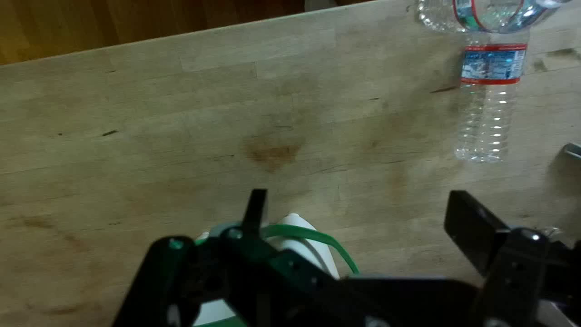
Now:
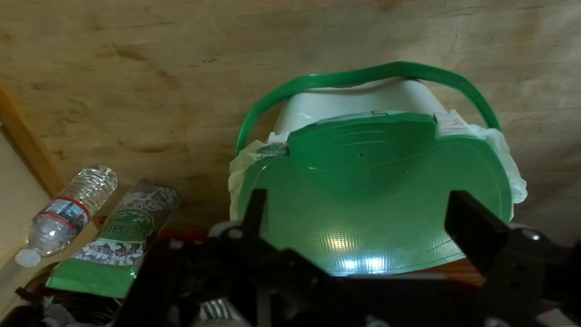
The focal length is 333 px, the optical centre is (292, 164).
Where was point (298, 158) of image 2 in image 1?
out of view
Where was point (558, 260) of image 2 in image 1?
on the gripper
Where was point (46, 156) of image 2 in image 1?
out of view
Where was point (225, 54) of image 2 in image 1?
[130, 217]
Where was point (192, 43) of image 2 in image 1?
[97, 210]
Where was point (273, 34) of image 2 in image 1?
[172, 197]
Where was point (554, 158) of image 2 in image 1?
hidden
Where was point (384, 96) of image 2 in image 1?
hidden
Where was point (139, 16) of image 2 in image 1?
[45, 191]
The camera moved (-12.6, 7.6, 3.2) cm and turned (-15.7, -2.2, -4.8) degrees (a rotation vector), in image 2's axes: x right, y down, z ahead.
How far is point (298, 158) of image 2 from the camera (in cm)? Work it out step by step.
Match in image 1: out of view, so can't triangulate
Estimated depth ≈ 27.6 cm
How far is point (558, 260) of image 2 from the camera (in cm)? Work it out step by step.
Match in image 1: it moves with the camera, so can't triangulate
Estimated depth ≈ 11.0 cm
